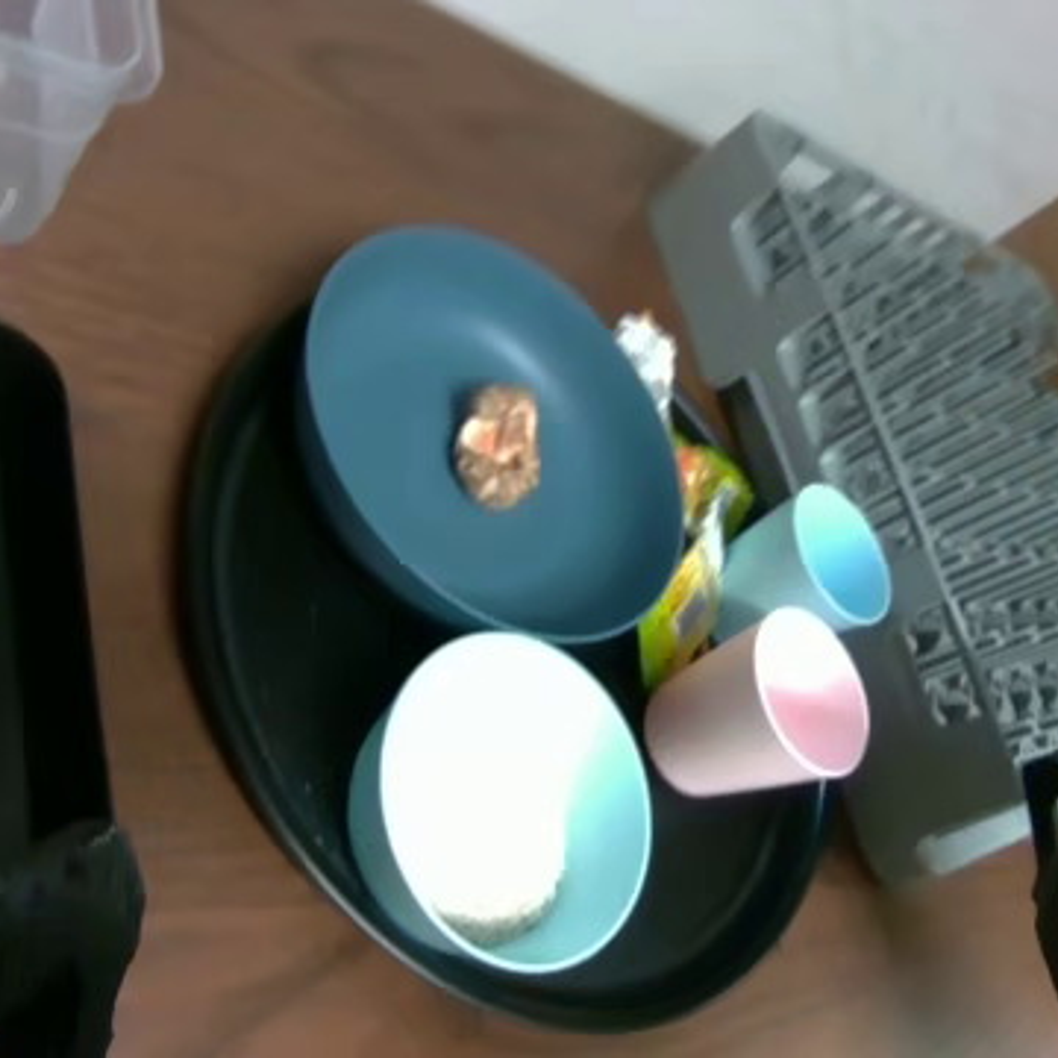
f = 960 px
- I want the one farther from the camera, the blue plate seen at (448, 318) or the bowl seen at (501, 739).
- The blue plate
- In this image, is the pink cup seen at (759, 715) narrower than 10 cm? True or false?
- True
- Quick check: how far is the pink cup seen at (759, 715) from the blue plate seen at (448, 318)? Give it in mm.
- Roughly 237 mm
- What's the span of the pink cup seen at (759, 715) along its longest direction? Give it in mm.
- Roughly 99 mm
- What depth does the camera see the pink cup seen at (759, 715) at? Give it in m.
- Roughly 0.388 m
